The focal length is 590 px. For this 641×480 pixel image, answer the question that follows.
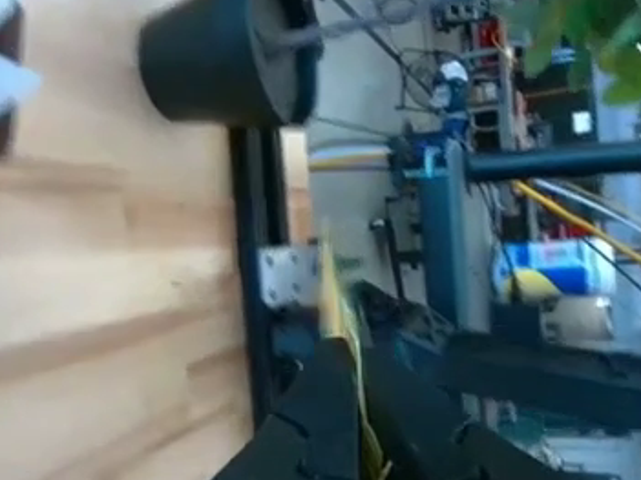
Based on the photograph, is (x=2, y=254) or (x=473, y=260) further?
(x=473, y=260)

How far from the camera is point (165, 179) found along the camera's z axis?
44.1cm

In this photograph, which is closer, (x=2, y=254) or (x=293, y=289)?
(x=2, y=254)

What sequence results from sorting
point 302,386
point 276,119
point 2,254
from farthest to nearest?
point 276,119 > point 2,254 > point 302,386

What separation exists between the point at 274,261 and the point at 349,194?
9.518 ft

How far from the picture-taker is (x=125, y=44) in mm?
411

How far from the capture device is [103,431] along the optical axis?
0.357 metres

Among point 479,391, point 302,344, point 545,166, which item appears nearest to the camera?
point 479,391

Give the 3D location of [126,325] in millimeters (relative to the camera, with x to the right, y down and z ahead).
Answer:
(-128, 57, 386)

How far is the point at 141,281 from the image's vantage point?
1.327ft

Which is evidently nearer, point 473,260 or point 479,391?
point 479,391

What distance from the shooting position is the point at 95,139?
375mm

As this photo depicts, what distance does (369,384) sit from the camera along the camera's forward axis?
0.286 feet

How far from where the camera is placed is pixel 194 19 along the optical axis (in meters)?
0.396

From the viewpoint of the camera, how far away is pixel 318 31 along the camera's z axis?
0.419 metres

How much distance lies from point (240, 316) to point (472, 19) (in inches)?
250.27

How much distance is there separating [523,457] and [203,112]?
39.7 centimetres

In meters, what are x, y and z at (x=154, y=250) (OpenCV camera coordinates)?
(-0.119, 0.008, 0.421)

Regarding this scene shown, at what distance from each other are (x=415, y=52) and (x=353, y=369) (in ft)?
17.814

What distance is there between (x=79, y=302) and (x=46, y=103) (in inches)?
4.61

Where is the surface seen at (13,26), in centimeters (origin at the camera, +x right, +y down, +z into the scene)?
(-12.4, -8.6, 23.9)

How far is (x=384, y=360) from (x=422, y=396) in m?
0.016

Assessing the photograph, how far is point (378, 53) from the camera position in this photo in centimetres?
435.4
